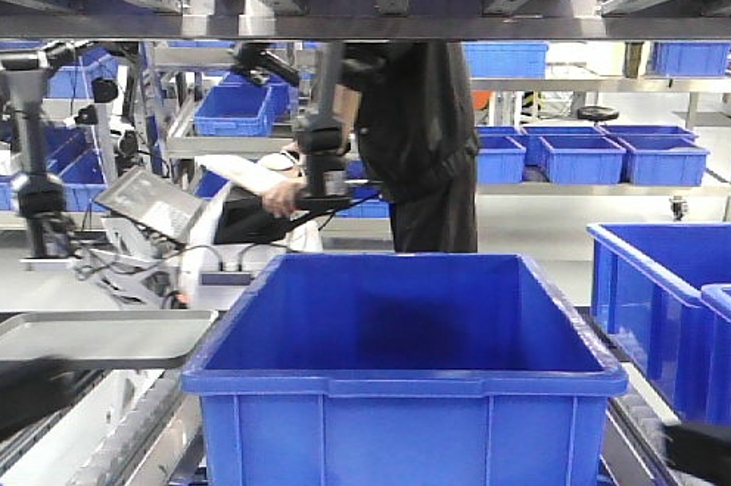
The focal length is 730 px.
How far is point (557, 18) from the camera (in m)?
1.07
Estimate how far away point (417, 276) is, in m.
1.01
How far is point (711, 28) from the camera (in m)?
1.07
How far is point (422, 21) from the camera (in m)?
1.06
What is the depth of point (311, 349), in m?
1.03
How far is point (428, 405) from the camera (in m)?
0.59
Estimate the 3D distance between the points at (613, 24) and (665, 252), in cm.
39.3
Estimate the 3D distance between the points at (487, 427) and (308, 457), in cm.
14.8
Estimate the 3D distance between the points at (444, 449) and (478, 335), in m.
0.45
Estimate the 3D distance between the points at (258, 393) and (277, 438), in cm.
4.8
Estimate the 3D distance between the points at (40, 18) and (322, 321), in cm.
59.9
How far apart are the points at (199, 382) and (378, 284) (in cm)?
47.8
